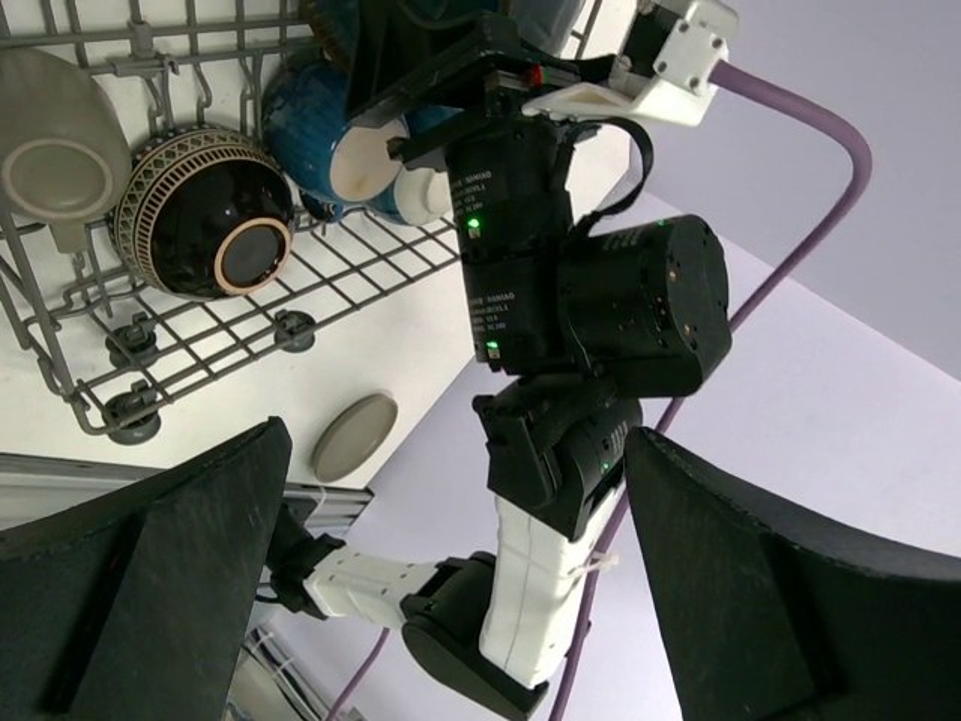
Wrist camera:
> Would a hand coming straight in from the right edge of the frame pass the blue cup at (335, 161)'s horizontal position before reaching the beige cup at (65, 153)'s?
Yes
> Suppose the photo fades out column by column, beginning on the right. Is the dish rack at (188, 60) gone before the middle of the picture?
No
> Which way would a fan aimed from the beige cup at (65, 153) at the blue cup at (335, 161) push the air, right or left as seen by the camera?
Right
